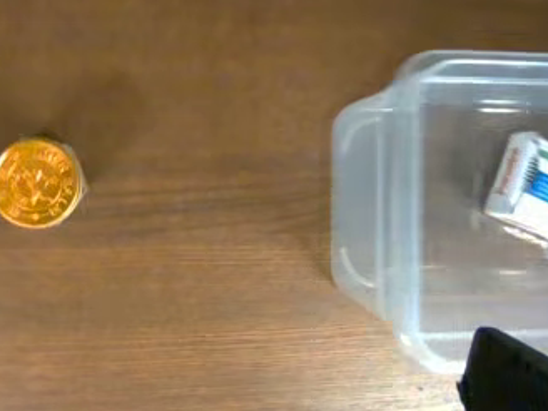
Q1. With the small gold-lidded jar as the goal, is the required motion of the container at <445, 273> to the left or to the right in the image? Return JSON.
A1. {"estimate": "left"}

Q2. Take the small gold-lidded jar as the reference point: in the frame, is the container at <445, 273> up or down from it? Return JSON.
A2. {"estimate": "down"}

